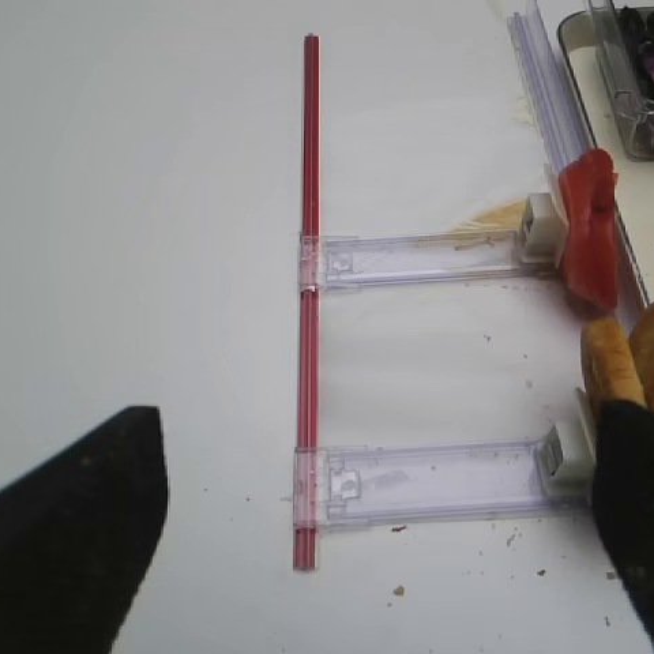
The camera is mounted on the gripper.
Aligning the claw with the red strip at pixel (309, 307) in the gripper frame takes 4 cm left and 8 cm down.
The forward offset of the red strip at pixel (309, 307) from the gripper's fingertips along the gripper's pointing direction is 26 cm.
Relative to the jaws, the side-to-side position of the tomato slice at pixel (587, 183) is 11 cm right.
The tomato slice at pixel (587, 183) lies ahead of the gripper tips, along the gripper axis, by 25 cm.
